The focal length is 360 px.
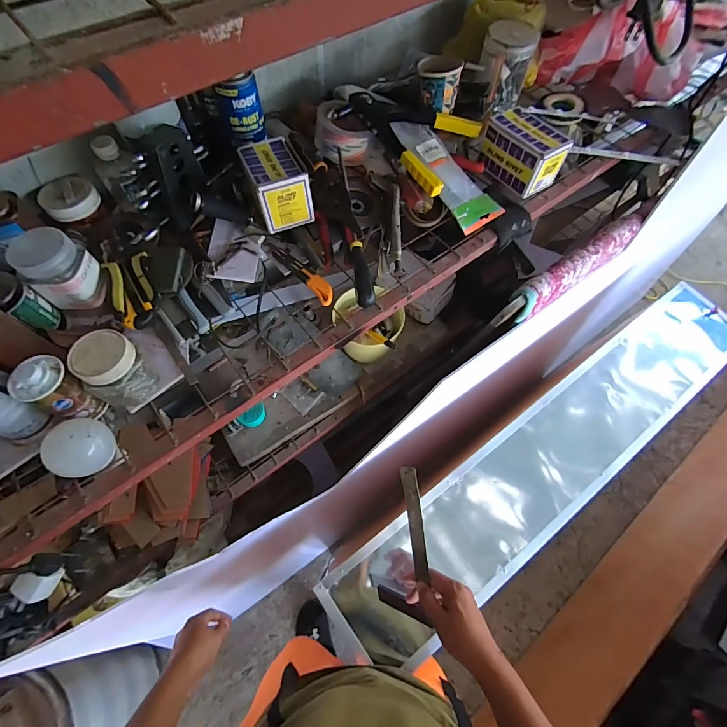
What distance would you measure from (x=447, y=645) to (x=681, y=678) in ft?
4.174

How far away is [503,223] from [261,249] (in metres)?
0.415

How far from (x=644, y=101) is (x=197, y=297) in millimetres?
1013

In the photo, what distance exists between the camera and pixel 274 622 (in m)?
1.304

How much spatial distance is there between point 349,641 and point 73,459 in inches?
21.85

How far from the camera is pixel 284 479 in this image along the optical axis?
1149 mm

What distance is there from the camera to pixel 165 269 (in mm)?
531

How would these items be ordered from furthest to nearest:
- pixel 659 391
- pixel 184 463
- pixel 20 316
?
1. pixel 659 391
2. pixel 184 463
3. pixel 20 316

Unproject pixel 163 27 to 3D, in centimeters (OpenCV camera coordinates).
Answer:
(-9.4, -15.8, 17.0)

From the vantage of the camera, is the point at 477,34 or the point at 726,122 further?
the point at 726,122

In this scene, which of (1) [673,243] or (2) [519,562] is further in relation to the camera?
(1) [673,243]

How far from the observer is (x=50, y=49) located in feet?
0.512

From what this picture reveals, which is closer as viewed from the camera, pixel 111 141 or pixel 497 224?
pixel 111 141

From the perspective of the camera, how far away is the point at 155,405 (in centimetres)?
84.4

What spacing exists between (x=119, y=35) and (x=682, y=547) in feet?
5.577

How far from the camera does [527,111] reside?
64.6cm

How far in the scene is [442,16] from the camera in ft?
2.570

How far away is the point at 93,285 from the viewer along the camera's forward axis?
50.2cm

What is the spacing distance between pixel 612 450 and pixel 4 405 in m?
1.194

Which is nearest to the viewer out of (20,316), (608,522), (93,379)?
(93,379)

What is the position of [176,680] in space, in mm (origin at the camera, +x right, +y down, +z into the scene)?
(-251, 424, 483)

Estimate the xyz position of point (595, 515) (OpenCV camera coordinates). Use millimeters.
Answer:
(980, 644, 1526)

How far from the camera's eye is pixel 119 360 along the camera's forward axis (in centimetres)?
41.2
